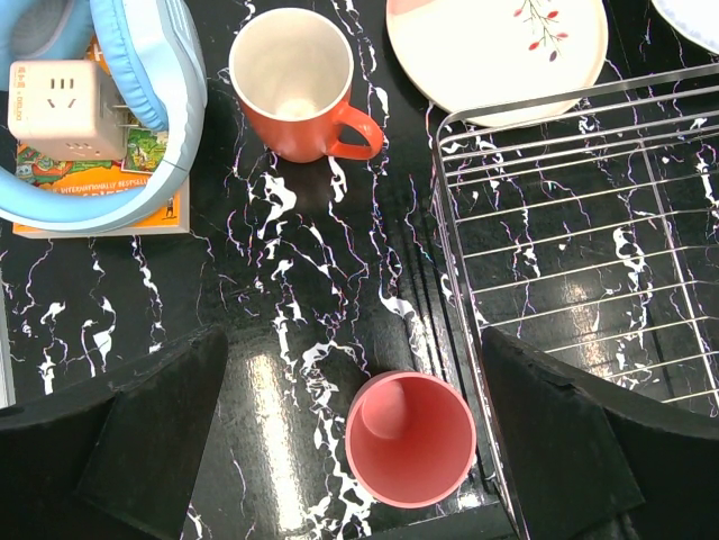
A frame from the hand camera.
Q1. What are the components, in centimeters, of the vector that starts at the fingertips and ends at the colourful booklet? Use camera axes x right, y down, z forward.
A1. [-20.5, -9.0, 19.9]

